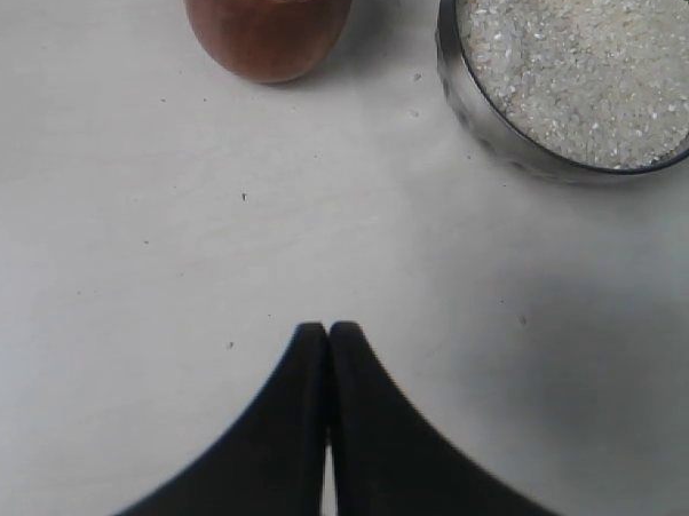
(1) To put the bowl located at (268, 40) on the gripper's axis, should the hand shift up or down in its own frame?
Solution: up
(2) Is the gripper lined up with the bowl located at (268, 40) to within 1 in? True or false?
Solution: false
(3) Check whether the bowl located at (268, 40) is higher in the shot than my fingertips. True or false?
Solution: true
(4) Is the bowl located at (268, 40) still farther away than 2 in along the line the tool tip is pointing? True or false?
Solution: true
